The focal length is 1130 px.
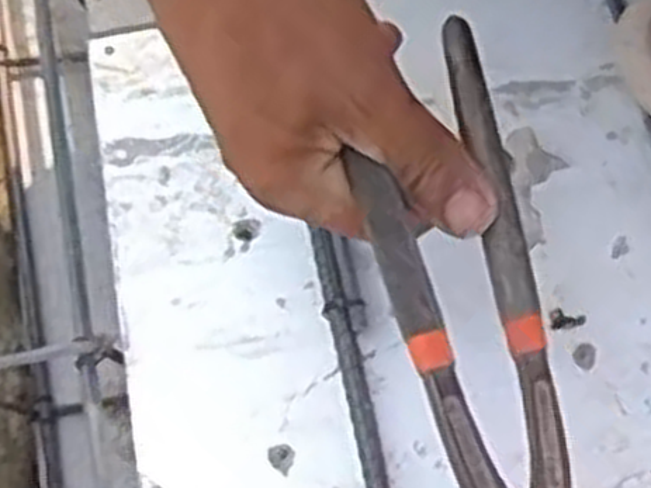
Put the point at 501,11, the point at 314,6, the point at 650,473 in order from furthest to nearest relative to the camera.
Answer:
the point at 501,11
the point at 650,473
the point at 314,6

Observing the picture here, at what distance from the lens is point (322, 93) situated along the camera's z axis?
0.366m

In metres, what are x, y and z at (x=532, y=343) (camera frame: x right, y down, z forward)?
(0.070, 0.034, 0.376)

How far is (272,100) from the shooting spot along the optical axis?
1.208ft

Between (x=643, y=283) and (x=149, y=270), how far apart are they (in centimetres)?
21.0

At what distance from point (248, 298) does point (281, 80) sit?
0.474 ft

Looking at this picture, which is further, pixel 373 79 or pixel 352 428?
pixel 352 428

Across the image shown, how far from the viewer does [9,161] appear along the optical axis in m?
0.639

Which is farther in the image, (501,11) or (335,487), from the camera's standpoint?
(501,11)

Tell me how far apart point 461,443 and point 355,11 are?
143 mm

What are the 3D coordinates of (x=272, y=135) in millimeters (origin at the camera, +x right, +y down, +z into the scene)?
(-16, -34, 372)

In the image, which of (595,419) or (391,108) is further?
(595,419)

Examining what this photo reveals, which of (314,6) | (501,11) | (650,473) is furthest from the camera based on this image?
(501,11)

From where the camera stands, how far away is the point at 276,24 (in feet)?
1.183

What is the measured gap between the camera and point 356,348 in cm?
46.5

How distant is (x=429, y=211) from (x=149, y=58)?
0.648 ft

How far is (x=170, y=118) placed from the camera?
1.710 ft

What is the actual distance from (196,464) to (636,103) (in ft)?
0.805

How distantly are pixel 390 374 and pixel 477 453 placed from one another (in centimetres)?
11.3

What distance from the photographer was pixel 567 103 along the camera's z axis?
0.502 meters

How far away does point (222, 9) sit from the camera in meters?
0.363

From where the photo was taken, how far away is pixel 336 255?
0.475 metres

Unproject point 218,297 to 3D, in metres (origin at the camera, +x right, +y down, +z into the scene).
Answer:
(-0.044, 0.023, 0.490)
